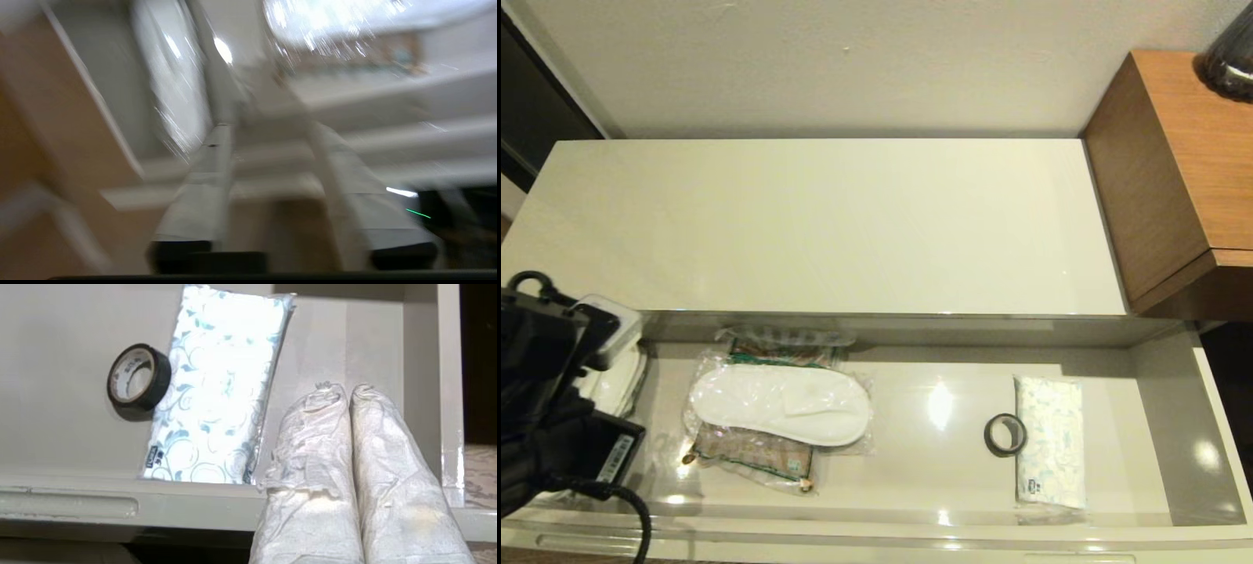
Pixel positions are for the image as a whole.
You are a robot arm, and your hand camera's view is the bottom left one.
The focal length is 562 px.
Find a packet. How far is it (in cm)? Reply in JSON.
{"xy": [218, 384], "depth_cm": 50.1}
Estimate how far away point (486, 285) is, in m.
0.99
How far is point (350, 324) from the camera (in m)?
0.55
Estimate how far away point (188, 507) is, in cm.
31.4
